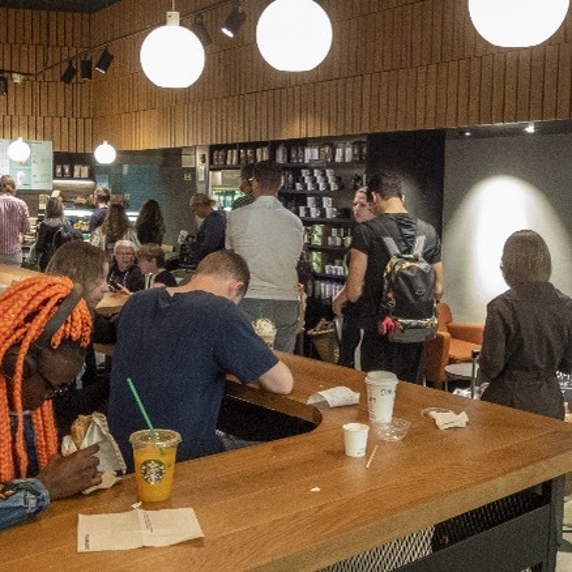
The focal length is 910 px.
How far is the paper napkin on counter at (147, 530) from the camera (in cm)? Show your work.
Edges: (76, 534), (200, 523)
Actual size ≈ 25.7 cm
Apparent size = √((200 − 76)² + (534 − 523)²) = 124 px
Depth = focal length × actual size / apparent size = 910 × 25.7 / 124 = 188.6 cm
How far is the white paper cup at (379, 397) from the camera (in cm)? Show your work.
Edges: (381, 370), (381, 424)
Actual size ≈ 16.4 cm
Apparent size = 424 − 370 = 54 px
Depth = focal length × actual size / apparent size = 910 × 16.4 / 54 = 276.4 cm
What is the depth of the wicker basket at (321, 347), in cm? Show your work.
Edges: (331, 328), (331, 363)
Actual size ≈ 28.0 cm
Apparent size = 363 − 328 = 35 px
Depth = focal length × actual size / apparent size = 910 × 28.0 / 35 = 728.0 cm
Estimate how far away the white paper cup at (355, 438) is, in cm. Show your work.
Edges: (355, 422), (355, 458)
Actual size ≈ 9.7 cm
Apparent size = 458 − 422 = 36 px
Depth = focal length × actual size / apparent size = 910 × 9.7 / 36 = 245.2 cm
